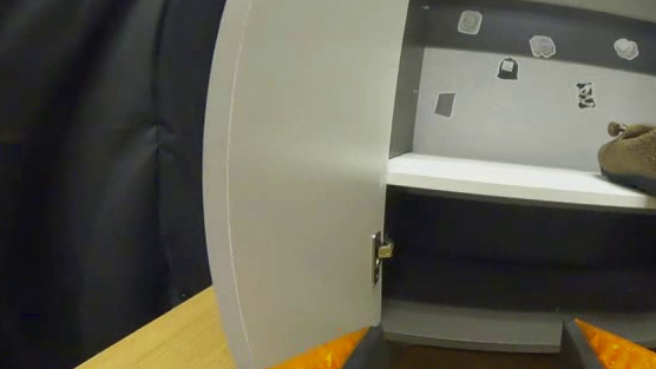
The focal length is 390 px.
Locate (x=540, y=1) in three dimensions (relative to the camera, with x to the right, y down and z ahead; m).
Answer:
(0.381, -0.409, 0.563)

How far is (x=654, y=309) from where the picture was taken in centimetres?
36.5

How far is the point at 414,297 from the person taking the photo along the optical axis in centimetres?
50.7

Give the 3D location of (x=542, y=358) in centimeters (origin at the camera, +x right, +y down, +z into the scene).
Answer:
(31.1, 33.5, 47.9)

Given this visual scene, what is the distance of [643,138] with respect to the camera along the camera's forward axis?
0.320 metres

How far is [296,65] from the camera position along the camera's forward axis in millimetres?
213

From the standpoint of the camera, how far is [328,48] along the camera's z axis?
24.5 centimetres

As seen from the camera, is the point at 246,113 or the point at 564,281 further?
the point at 564,281

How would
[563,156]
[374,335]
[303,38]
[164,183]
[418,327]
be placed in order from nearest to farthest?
[374,335] < [303,38] < [418,327] < [563,156] < [164,183]

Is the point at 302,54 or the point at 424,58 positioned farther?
the point at 424,58

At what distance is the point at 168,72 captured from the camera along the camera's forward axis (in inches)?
37.09

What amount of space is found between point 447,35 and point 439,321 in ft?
1.898

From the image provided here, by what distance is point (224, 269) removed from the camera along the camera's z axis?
18.8cm

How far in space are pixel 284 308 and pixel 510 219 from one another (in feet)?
1.679

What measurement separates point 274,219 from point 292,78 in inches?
3.59

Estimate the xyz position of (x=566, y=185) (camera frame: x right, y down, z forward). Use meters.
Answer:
(0.275, 0.005, 0.375)

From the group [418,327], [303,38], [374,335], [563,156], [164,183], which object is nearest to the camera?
[374,335]

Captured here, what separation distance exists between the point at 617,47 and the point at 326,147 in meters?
0.647

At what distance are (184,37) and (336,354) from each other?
1.052 metres

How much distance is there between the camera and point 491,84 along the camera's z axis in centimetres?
64.0

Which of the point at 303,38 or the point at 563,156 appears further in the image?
the point at 563,156

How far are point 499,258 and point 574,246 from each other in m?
0.145

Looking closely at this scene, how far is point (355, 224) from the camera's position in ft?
1.197
